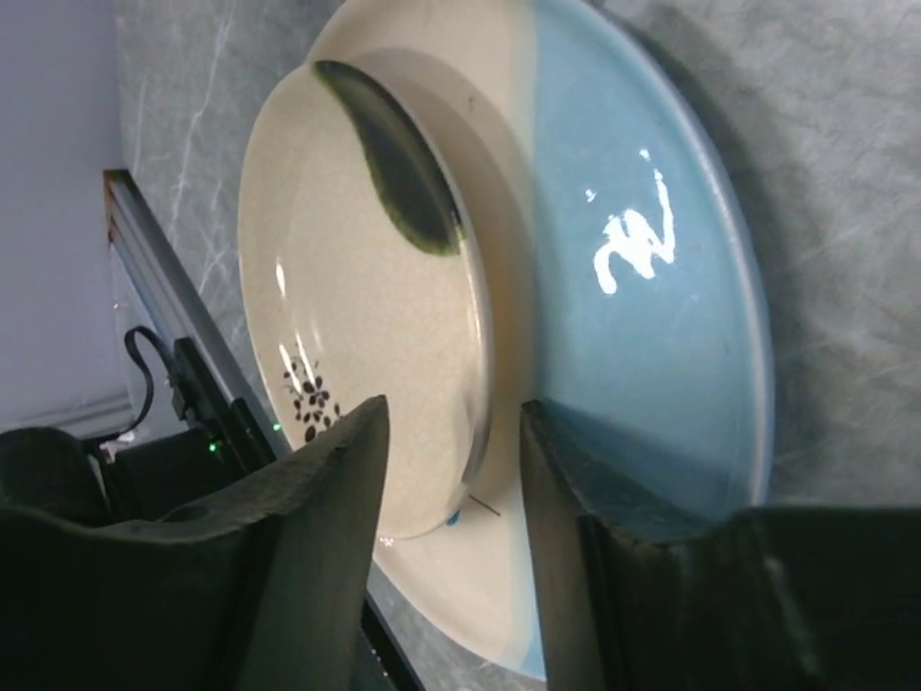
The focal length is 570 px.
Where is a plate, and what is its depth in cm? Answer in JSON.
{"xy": [366, 301], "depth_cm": 19.7}
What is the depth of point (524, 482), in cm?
12.9
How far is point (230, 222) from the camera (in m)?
0.309
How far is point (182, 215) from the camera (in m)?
0.371
